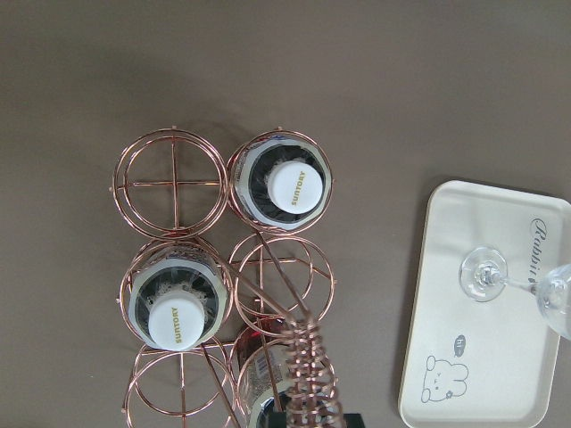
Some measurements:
For this image, determine the depth of point <157, 288>. No need to be exact.
about 25 cm
checking depth order, point <49, 95> or point <542, 214> nearer the camera?
point <49, 95>
Estimate how far point <390, 407> lies from point <97, 236> in the physical scene. No need to be exact.
about 39 cm
What is the depth value of point <390, 407>? No need to be exact.
about 50 cm
Distance of point <70, 315> from the lens? No need to be exact.
about 41 cm
Depth to point <4, 124>, please. No need to be exact.
about 39 cm
